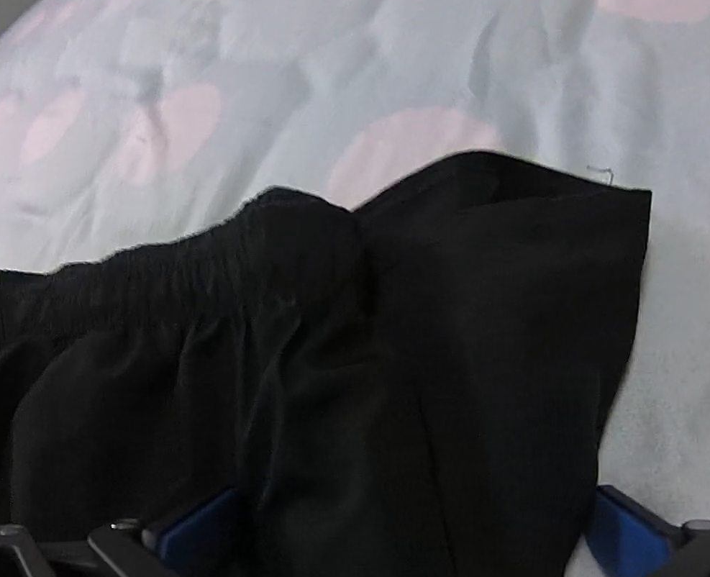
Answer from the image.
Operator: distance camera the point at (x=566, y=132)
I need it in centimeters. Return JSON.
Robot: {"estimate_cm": 19.9}
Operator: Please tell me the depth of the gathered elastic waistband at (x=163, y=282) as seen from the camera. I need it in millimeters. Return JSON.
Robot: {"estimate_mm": 151}
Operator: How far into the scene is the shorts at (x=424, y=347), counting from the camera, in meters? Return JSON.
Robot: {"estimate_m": 0.133}
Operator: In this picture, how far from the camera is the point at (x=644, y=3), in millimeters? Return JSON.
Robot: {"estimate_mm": 231}
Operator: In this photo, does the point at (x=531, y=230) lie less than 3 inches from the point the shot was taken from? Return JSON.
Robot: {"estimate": false}
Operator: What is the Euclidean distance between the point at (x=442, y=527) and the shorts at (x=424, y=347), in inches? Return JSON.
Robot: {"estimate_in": 1.8}
